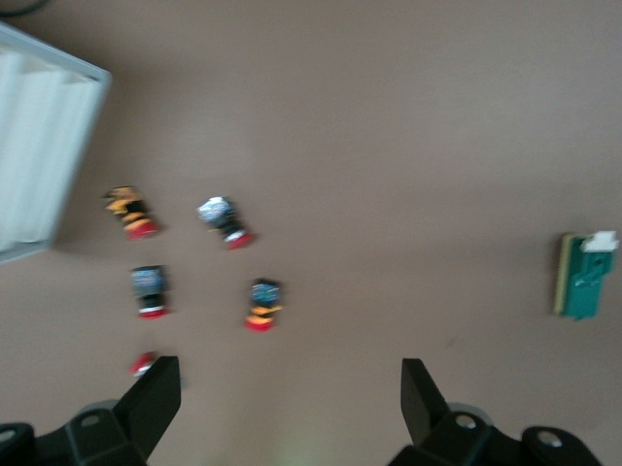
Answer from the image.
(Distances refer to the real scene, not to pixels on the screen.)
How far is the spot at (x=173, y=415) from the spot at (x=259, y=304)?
41 centimetres
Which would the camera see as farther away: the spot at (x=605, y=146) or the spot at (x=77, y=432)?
the spot at (x=605, y=146)
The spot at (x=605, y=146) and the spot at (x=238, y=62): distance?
53 centimetres
